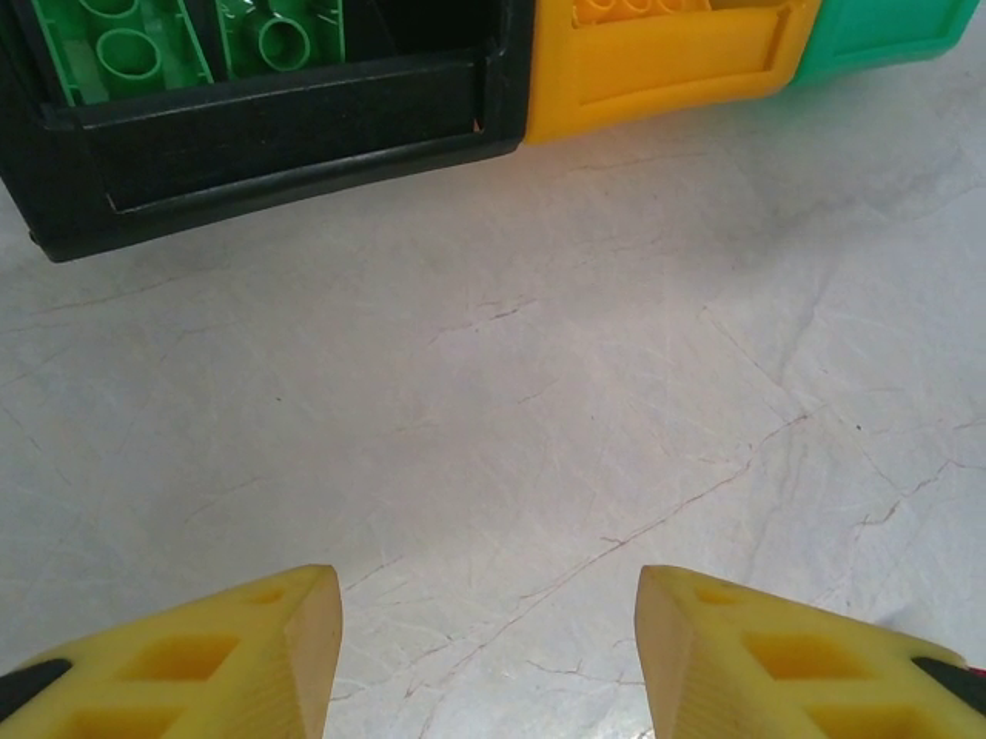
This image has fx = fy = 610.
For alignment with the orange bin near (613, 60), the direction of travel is right.
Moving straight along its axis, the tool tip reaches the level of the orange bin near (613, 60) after 12.7 centimeters.
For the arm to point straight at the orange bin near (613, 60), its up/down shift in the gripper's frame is 7.7 centimeters up.
